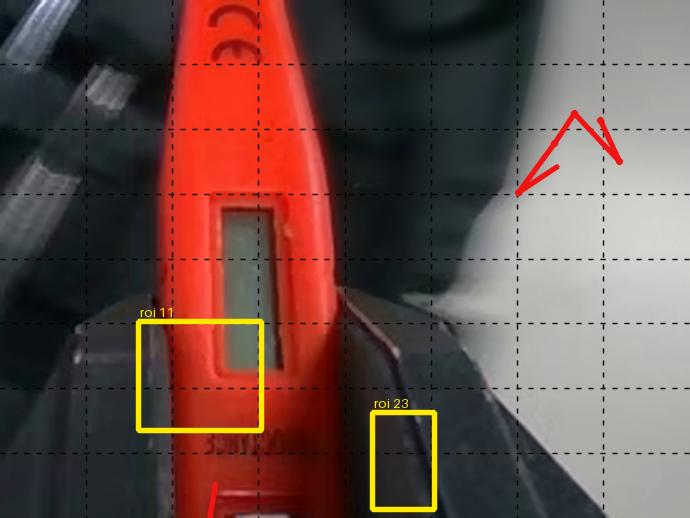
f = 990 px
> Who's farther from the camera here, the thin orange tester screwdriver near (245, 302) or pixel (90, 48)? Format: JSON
{"answer": "pixel (90, 48)"}
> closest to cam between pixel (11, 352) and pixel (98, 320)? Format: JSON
{"answer": "pixel (98, 320)"}
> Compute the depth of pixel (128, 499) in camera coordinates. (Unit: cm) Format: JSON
{"answer_cm": 6.2}
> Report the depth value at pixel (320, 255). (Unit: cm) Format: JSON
{"answer_cm": 9.2}
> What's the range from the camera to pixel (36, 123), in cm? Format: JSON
{"answer_cm": 20.4}
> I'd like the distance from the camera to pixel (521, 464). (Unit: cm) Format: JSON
{"answer_cm": 7.0}
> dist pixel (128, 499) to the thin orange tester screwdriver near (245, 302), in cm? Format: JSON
{"answer_cm": 2.9}
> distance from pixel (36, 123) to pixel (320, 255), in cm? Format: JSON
{"answer_cm": 13.1}
